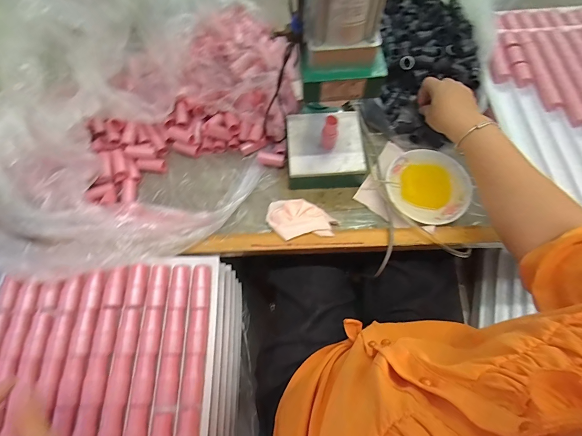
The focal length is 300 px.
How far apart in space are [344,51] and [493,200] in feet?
0.935

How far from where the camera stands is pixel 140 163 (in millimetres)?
538

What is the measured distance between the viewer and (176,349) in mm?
404

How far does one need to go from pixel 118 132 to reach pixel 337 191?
15.81 inches

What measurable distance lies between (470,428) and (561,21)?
2.488ft

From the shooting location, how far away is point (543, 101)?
514 mm

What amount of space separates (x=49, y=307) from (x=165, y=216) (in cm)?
19.5

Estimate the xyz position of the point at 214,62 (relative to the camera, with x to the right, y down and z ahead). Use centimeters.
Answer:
(-13.6, -27.9, 54.4)

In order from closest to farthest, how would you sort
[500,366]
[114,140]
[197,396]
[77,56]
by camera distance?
[500,366] < [197,396] < [77,56] < [114,140]

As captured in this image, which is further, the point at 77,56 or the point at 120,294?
the point at 77,56

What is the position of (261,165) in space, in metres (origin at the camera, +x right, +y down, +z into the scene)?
(-0.052, -0.094, 0.542)

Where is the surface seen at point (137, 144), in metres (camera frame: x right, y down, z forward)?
(-0.277, -0.133, 0.549)

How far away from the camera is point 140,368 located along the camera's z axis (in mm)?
391

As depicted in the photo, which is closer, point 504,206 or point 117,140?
point 504,206

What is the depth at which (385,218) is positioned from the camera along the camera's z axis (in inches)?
19.94

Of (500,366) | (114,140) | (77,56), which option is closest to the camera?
(500,366)

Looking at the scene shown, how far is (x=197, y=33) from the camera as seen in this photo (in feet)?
1.802

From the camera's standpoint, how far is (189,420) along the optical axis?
0.374 meters

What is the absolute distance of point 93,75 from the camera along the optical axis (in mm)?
491

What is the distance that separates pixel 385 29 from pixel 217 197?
444 millimetres

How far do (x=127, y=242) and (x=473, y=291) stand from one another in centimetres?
82.7

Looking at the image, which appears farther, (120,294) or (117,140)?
(117,140)

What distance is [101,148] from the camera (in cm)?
52.3
